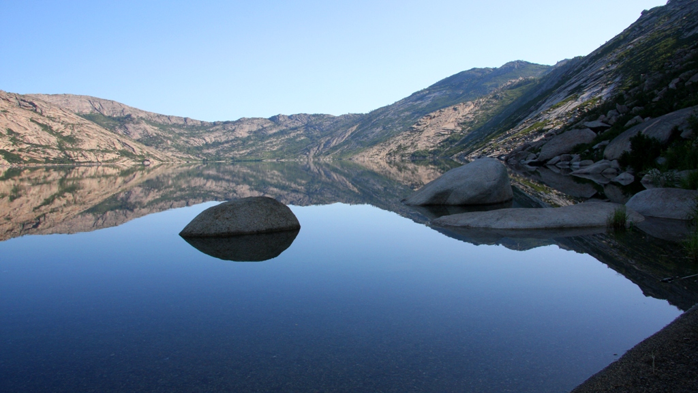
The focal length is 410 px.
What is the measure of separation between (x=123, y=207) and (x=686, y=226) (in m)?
29.4

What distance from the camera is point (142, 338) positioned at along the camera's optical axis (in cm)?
709

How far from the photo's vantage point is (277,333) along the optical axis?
711 centimetres

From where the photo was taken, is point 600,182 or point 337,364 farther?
point 600,182

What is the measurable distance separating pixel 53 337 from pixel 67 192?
3457 cm

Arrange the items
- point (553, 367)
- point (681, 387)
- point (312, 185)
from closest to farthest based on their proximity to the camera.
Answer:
point (681, 387)
point (553, 367)
point (312, 185)

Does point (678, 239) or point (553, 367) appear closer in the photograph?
point (553, 367)

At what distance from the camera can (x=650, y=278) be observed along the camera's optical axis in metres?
9.79

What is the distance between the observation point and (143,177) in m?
65.5

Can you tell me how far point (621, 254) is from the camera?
1216cm

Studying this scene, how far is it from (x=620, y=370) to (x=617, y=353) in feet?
3.36

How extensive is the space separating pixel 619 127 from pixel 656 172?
20.4m

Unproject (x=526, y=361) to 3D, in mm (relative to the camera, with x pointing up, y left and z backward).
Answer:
(-2431, -2622, -6043)

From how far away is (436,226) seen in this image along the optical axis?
18016 mm

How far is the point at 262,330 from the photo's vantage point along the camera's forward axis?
23.9ft

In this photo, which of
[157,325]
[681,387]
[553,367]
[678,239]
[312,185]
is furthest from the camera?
[312,185]

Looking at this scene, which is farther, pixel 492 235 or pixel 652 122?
pixel 652 122

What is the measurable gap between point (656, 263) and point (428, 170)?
5734cm

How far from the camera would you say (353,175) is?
62688 millimetres

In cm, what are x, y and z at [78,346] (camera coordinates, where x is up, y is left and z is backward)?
(-250, 452, -684)

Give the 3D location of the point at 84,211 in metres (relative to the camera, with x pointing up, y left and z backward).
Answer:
(-0.91, 15.64, -24.17)

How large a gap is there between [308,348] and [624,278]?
8200mm

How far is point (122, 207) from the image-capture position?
2614 cm
